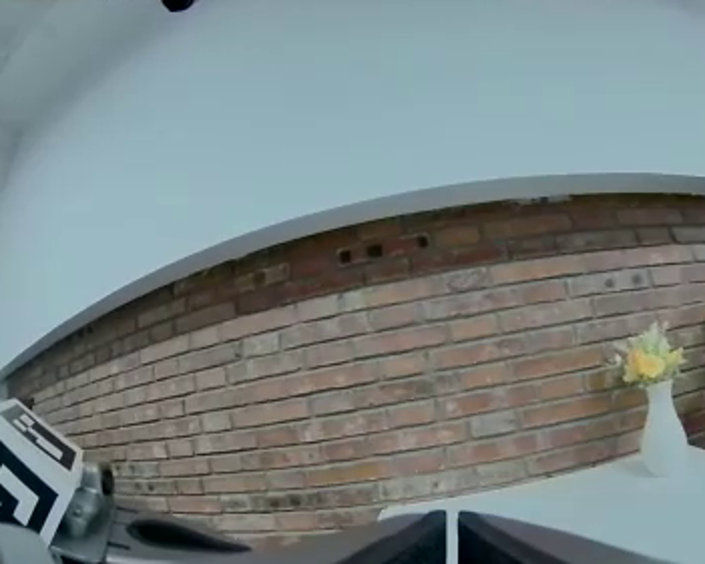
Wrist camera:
<question>Which one is more distant from the lens: point (521, 334) or point (171, 452)?</question>
<answer>point (171, 452)</answer>
<question>Is point (344, 336) or point (579, 516) the nearer one?</question>
<answer>point (579, 516)</answer>
<question>From where this photo was taken, how far away is point (627, 127)?</question>
<answer>approx. 538 mm</answer>
<question>Does the gap between the lens and point (416, 199) exceed 1600 mm?</question>
<answer>no</answer>
